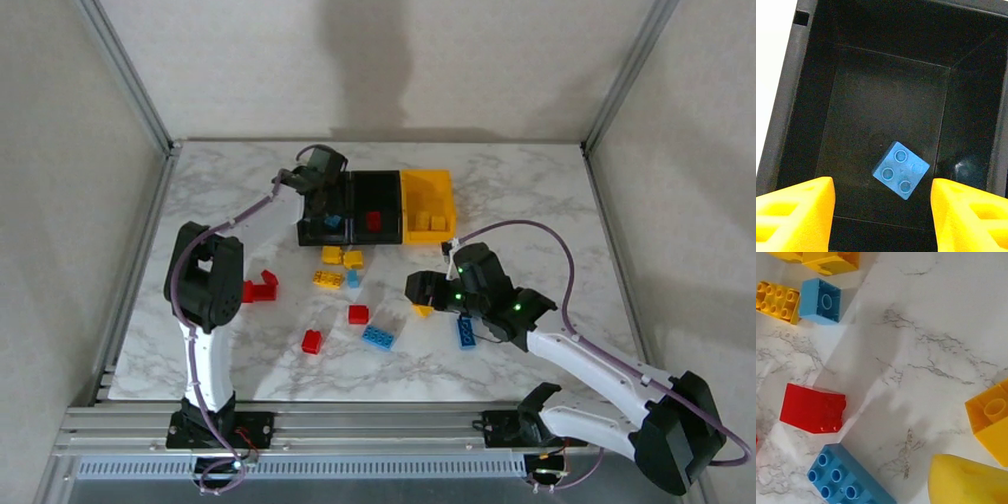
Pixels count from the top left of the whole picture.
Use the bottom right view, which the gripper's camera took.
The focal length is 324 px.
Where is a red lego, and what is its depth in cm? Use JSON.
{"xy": [812, 408], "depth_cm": 24.4}
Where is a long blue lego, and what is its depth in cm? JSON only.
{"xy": [849, 490], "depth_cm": 22.4}
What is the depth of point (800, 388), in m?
0.255
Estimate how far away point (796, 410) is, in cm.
25.3
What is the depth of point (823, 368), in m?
0.285
